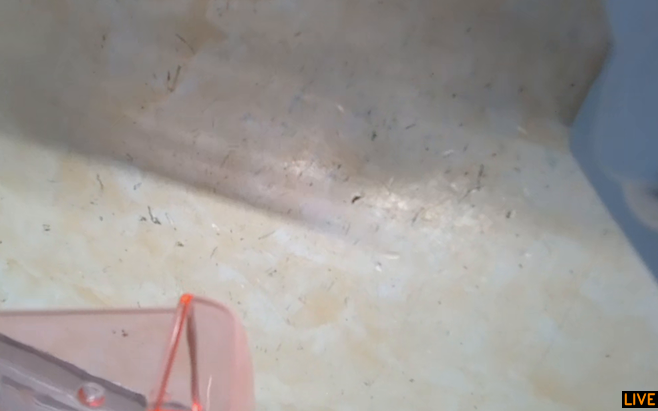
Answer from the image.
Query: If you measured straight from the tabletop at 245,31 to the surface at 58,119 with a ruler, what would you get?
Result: 0.08m.
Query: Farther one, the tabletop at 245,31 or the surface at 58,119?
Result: The surface at 58,119.
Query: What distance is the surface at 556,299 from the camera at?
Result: 0.14m.
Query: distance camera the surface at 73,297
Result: 0.18m.
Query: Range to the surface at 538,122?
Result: 0.12m.
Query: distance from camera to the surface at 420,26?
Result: 0.11m.
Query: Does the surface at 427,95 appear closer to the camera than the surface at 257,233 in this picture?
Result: Yes.
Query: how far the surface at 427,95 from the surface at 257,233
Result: 0.07m.
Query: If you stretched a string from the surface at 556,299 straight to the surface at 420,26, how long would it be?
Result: 0.08m.
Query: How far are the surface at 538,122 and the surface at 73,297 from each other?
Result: 0.18m.
